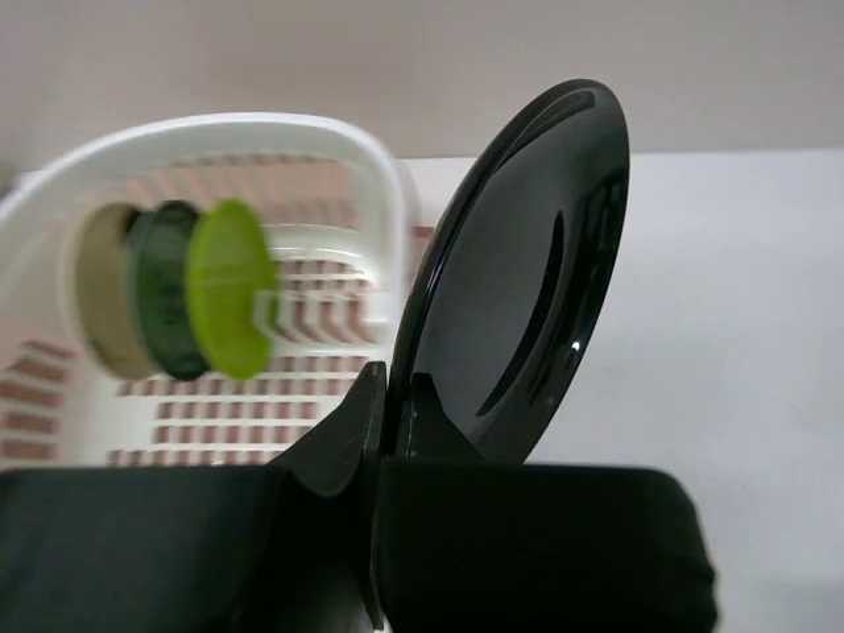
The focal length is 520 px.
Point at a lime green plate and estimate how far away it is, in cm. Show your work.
Pixel: (230, 264)
Edges: (231, 199), (231, 376)
Apparent size = 376 - 199 = 177 px
True size ~ 14.0 cm
Depth = focal length * true size / apparent size = 520 * 14.0 / 177 = 41.1 cm
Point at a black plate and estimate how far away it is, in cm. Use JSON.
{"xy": [505, 302], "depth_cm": 18.0}
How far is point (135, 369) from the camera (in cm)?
42.6
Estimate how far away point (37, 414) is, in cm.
42.1
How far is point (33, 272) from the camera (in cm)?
40.4
